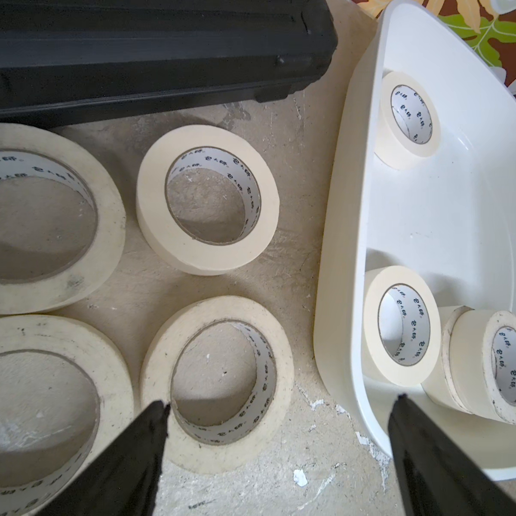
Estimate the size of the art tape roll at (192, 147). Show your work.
Physical span ≈ 11.8 cm
Opposite edges: (208, 126), (208, 274)
Span in pixels = 274 - 126 = 148 px
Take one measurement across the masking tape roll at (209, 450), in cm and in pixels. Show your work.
Physical span ≈ 11.5 cm
Opposite edges: (186, 307), (253, 457)
Span in pixels = √((253 - 186)² + (457 - 307)²) = 164 px
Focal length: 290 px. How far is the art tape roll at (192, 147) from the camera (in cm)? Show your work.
Distance = focal length × physical span / span in pixels = 290 × 11.8 / 148 = 23.1 cm
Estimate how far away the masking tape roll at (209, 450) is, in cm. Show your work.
Distance = focal length × physical span / span in pixels = 290 × 11.5 / 164 = 20.3 cm
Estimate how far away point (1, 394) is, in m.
0.182
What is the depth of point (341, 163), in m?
0.310
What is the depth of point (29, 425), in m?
0.185
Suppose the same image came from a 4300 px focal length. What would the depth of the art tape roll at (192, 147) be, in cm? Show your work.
Distance = focal length × physical span / span in pixels = 4300 × 11.8 / 148 = 342.8 cm
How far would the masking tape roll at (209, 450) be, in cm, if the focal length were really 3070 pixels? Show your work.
Distance = focal length × physical span / span in pixels = 3070 × 11.5 / 164 = 215.3 cm
